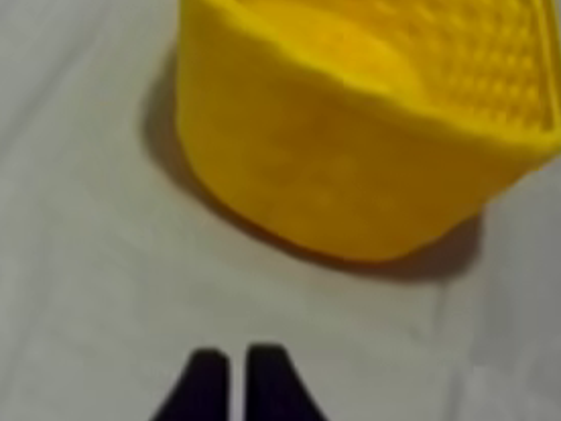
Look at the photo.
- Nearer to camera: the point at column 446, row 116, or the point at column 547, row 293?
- The point at column 446, row 116
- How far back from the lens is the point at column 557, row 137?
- 31.0 centimeters
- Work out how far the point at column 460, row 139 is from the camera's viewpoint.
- 29.1 centimeters
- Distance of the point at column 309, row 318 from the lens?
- 34.4 centimeters
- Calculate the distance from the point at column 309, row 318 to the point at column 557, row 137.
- 13.2 centimeters
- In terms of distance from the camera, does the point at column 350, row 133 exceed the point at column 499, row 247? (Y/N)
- N
